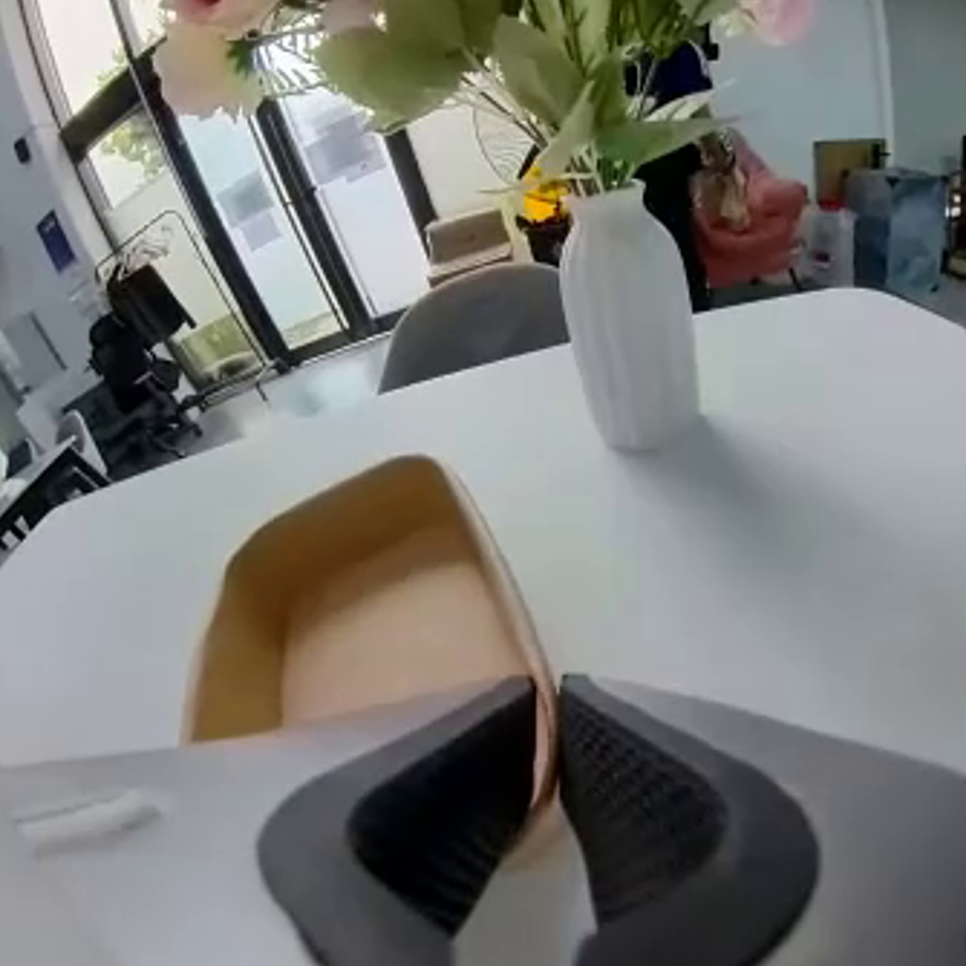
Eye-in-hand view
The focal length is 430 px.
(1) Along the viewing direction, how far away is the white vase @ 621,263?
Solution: 0.170 m
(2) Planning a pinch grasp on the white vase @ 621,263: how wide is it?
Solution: 0.055 m
